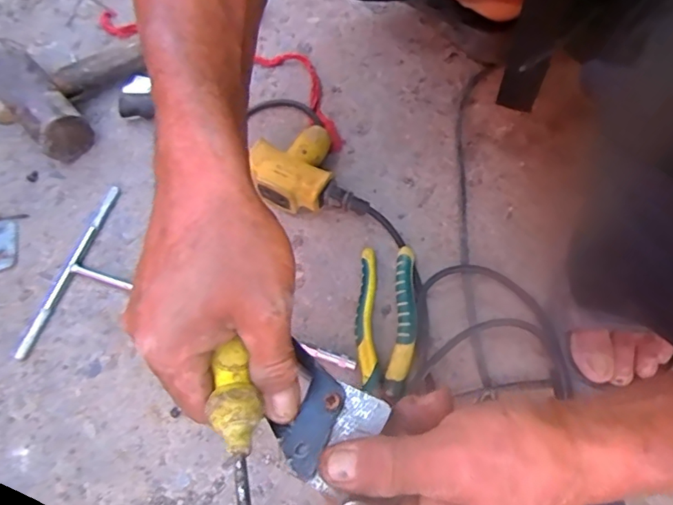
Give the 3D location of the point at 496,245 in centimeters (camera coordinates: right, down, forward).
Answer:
(15.6, -0.7, 49.8)

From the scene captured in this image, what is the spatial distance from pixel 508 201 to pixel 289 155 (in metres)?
0.223

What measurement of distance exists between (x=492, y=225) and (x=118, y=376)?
375mm

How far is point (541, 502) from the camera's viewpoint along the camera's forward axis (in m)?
0.214

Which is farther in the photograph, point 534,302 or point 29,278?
point 29,278

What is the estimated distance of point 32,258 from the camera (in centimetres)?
53.0

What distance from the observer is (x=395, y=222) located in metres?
0.518

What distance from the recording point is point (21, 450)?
1.522 feet

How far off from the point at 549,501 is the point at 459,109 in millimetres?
433

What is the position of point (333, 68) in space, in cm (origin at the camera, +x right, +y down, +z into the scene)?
(-0.3, -20.9, 59.1)

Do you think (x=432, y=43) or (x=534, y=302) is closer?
(x=534, y=302)

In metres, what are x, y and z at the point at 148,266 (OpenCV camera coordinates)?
(-0.087, 0.007, 0.248)

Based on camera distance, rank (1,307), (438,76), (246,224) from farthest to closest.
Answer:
1. (438,76)
2. (1,307)
3. (246,224)

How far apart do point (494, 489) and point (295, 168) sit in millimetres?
354

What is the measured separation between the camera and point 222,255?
23.7 centimetres

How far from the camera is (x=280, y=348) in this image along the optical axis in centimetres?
25.4

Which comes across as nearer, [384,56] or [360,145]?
[360,145]

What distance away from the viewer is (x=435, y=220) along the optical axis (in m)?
0.514

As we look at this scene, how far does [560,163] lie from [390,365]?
0.902ft

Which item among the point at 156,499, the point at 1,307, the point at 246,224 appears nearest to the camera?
the point at 246,224

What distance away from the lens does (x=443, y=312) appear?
476mm

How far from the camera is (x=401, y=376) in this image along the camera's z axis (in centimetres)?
43.9

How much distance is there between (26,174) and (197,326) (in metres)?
0.438
